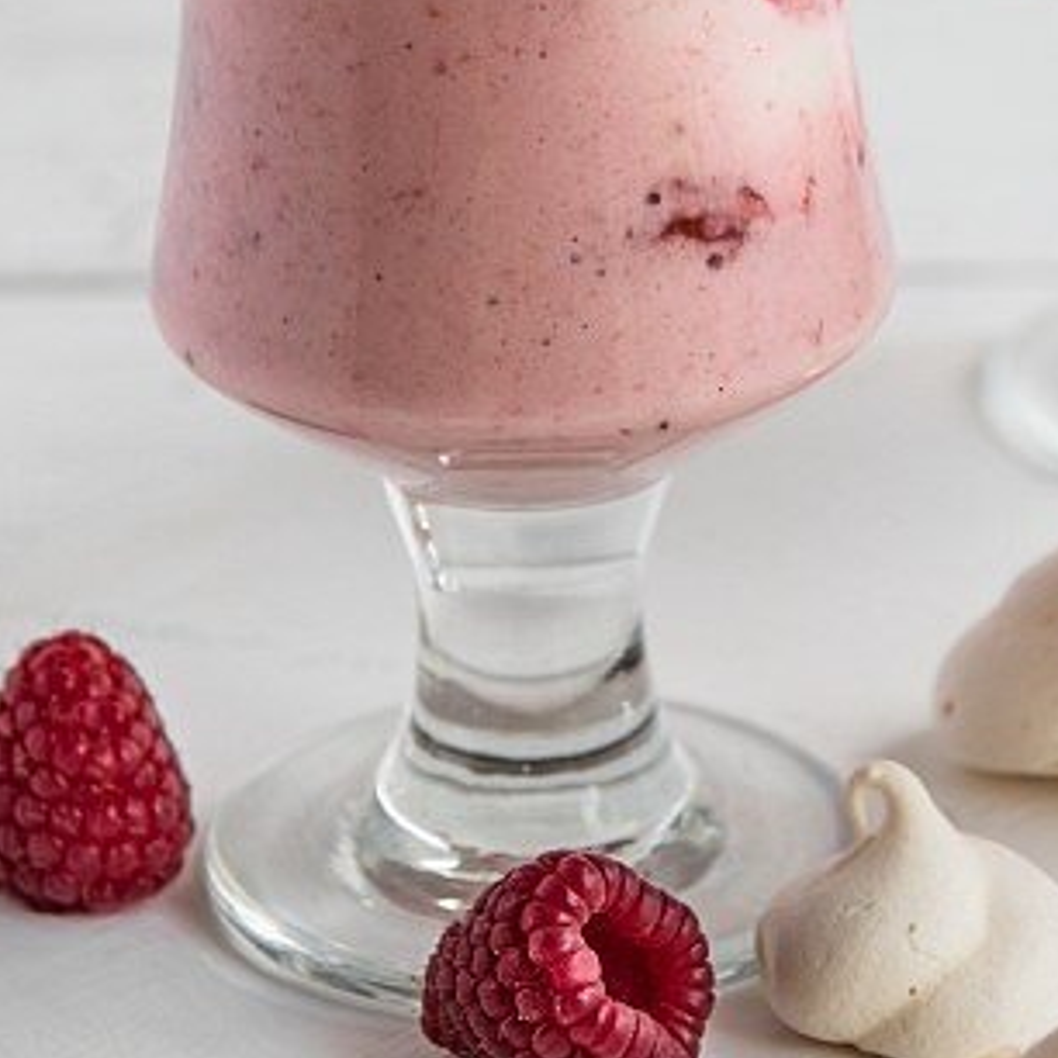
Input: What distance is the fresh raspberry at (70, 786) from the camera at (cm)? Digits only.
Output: 55.5
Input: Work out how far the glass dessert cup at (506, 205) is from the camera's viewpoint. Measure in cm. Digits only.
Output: 53.0
